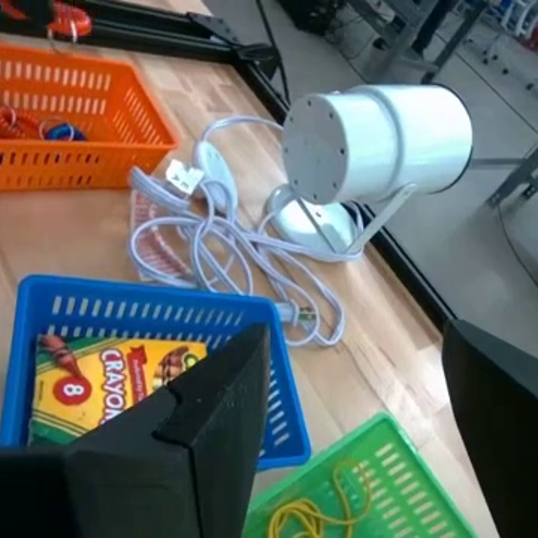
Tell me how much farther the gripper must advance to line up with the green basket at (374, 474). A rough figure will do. approximately 16 centimetres
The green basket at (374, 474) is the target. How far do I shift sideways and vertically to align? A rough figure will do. right by 2 centimetres, down by 19 centimetres
